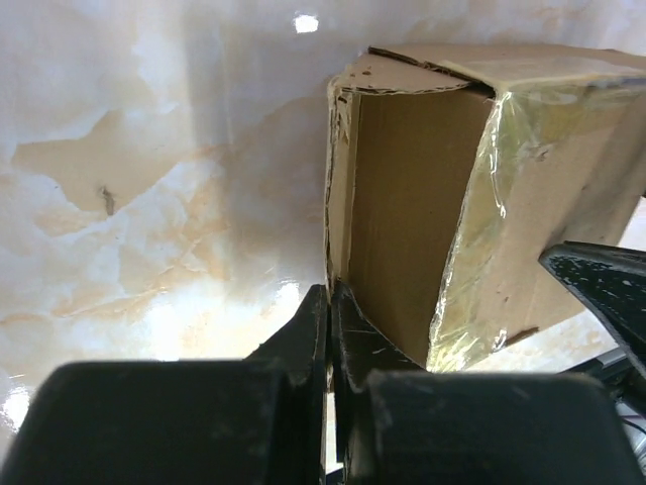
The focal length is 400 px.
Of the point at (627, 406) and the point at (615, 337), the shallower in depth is the point at (615, 337).
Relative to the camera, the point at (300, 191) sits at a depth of 156 mm.
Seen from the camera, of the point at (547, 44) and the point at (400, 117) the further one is the point at (547, 44).
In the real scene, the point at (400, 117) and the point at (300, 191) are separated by 53 mm, point to point.
